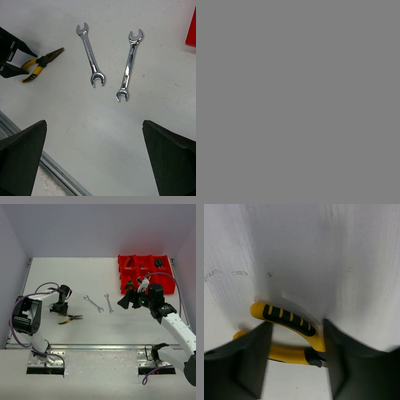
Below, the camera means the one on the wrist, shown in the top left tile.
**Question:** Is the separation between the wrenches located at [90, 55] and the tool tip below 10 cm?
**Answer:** no

